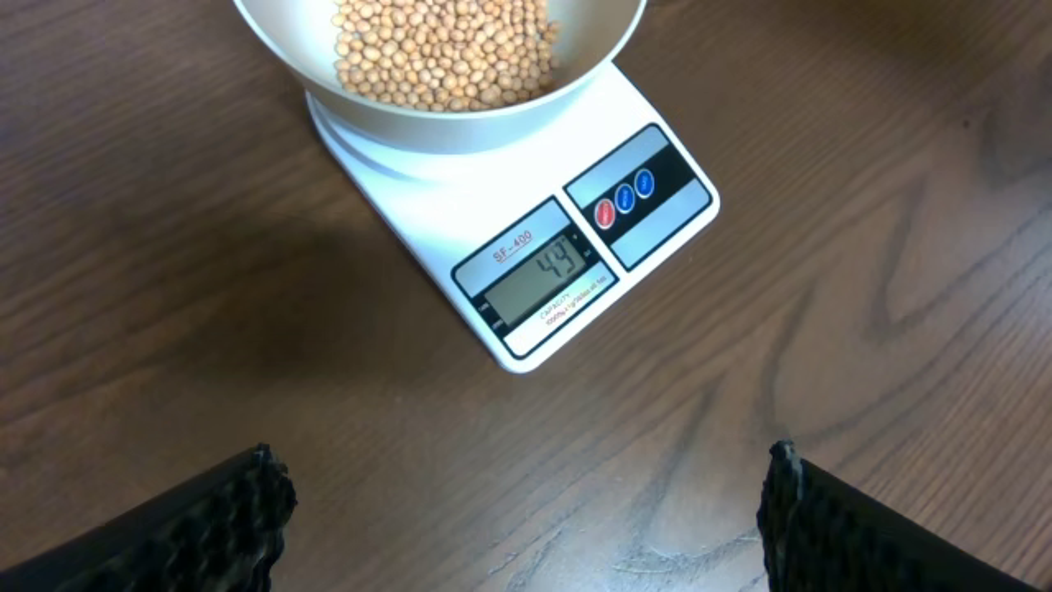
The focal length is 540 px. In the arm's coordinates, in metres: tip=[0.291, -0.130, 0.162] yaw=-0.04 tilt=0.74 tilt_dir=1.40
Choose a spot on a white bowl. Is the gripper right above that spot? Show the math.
White bowl: pixel (415, 134)
Spot straight below the gripper: (484, 462)
Gap right in the image ≈ -0.034 m
Gap up in the image ≈ 0.121 m
Image right, in the arm's axes = (cos(yaw), sin(yaw)) = (cos(-0.04), sin(-0.04)) = (0.999, -0.040)
Image up, in the arm's axes = (-sin(yaw), cos(yaw)) = (0.040, 0.999)
Move = gap right × image right + gap up × image up = -0.034 × (0.999, -0.040) + 0.121 × (0.040, 0.999) = (-0.029, 0.122) m
Goal = tip + move = (0.291, -0.130) + (-0.029, 0.122) = (0.262, -0.008) m
Distance to move = √((-0.029)² + 0.122²) = 0.125 m
Lined up (within 0.02 m)? 0.125 ≥ 0.02, so no
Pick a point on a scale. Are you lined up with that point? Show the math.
Scale: pixel (538, 222)
Spot straight below the gripper: (484, 462)
Gap right in the image ≈ 0.022 m
Gap up in the image ≈ 0.116 m
Image right, in the arm's axes = (cos(yaw), sin(yaw)) = (cos(-0.04), sin(-0.04)) = (0.999, -0.040)
Image up, in the arm's axes = (-sin(yaw), cos(yaw)) = (0.040, 0.999)
Move = gap right × image right + gap up × image up = 0.022 × (0.999, -0.040) + 0.116 × (0.040, 0.999) = (0.027, 0.115) m
Goal = tip + move = (0.291, -0.130) + (0.027, 0.115) = (0.318, -0.015) m
Distance to move = √(0.027² + 0.115²) = 0.118 m
Lined up (within 0.02 m)? 0.118 ≥ 0.02, so no
